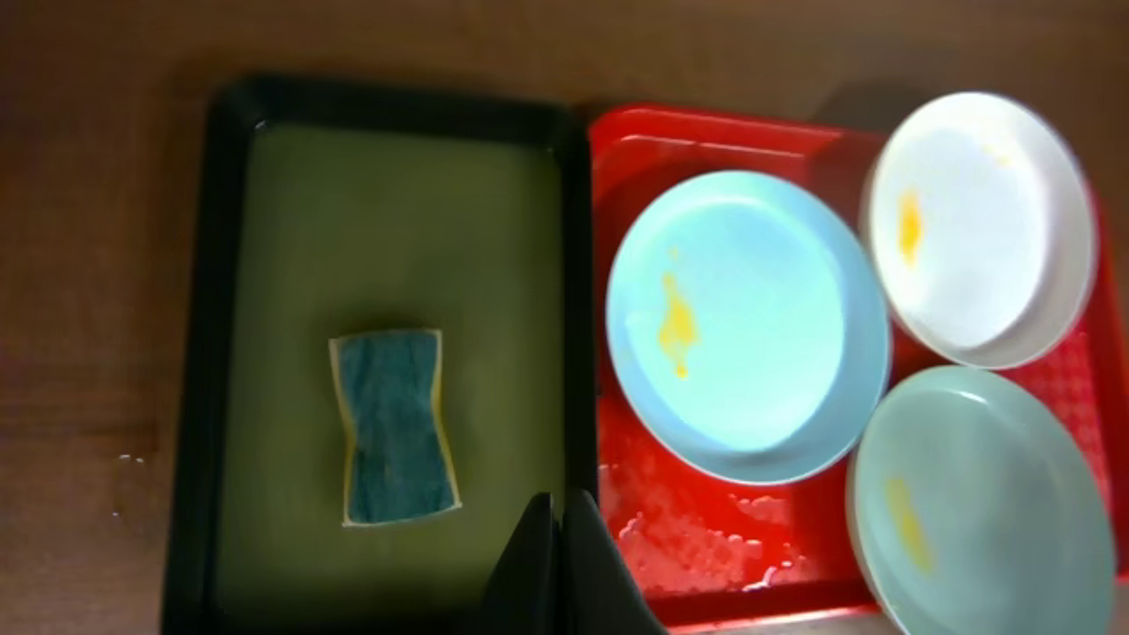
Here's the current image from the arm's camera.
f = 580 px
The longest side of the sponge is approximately 0.089 meters.
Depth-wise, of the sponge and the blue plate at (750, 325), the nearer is the sponge.
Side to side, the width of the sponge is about 0.044 meters.
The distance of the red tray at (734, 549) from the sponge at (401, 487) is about 0.197 meters.
